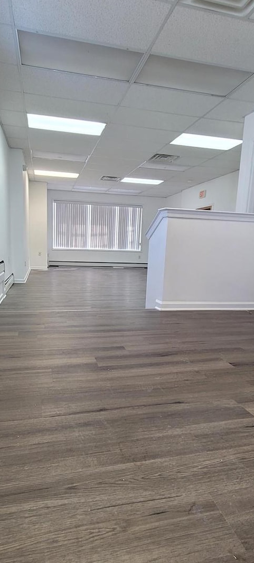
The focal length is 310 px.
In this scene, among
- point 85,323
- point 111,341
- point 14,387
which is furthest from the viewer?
point 85,323

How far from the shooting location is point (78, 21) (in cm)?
263

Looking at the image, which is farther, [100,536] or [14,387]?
[14,387]

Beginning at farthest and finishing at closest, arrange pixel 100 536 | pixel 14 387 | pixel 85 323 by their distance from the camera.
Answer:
pixel 85 323
pixel 14 387
pixel 100 536

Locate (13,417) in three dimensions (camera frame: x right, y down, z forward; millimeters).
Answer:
(-478, 574, 1254)

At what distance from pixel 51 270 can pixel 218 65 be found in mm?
7427

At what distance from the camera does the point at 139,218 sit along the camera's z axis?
11.8 m

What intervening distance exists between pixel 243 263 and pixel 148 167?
14.5 ft

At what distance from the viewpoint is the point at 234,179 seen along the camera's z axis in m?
7.31

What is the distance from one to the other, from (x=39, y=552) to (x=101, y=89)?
13.6ft

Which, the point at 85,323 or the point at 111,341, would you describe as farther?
the point at 85,323

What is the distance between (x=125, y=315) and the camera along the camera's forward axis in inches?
124

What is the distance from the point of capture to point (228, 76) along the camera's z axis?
11.2 feet

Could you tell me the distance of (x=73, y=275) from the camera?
8.54 meters

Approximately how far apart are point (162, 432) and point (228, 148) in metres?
5.64

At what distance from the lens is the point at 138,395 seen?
1.50 meters

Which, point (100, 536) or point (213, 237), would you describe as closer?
point (100, 536)

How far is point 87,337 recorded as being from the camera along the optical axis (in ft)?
7.90

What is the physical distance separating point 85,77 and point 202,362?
10.4 ft

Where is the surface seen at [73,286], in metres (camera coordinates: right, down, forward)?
(-1.13, 0.12, 6.47)

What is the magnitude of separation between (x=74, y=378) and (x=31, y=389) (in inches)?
9.6

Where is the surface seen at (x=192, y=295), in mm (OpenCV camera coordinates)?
(749, 170, 3584)

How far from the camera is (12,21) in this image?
2649 mm
